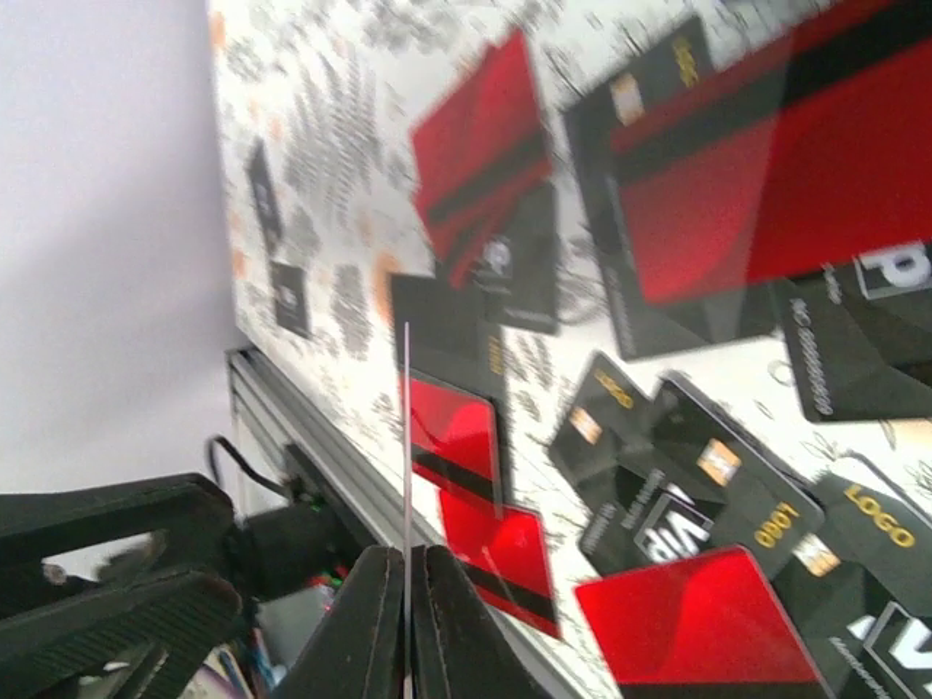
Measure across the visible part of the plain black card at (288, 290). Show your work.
Real size ≈ 5.2 cm
Edge pixels: (286, 265), (293, 332)
Size in the image = sqrt((293 - 286)^2 + (332 - 265)^2) = 67 px
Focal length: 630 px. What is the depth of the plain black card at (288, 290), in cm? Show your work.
Distance from the camera = focal length * real size / size in the image = 630 * 5.2 / 67 = 48.9 cm
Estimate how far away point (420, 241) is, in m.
0.299
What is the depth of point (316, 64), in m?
0.370
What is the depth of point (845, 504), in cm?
14.5
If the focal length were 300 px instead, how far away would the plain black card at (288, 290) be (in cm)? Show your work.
Distance from the camera = focal length * real size / size in the image = 300 * 5.2 / 67 = 23.3 cm
